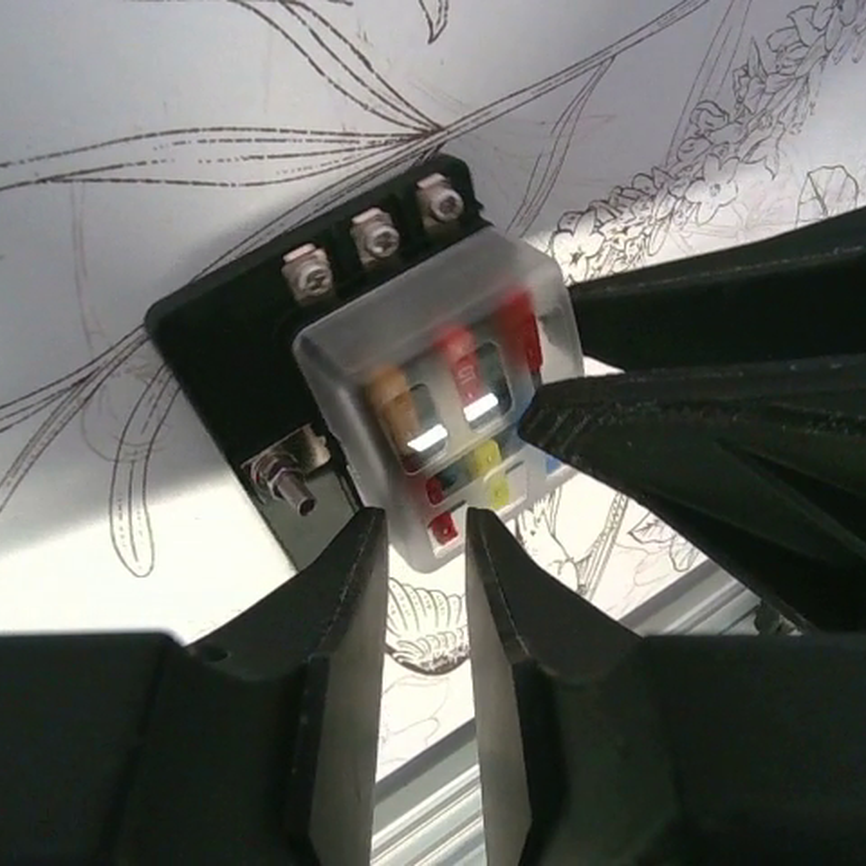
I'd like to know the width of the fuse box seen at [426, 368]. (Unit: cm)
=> 5.2 cm
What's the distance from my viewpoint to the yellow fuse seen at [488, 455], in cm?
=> 14.5 cm
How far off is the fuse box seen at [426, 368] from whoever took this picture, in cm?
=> 12.8 cm
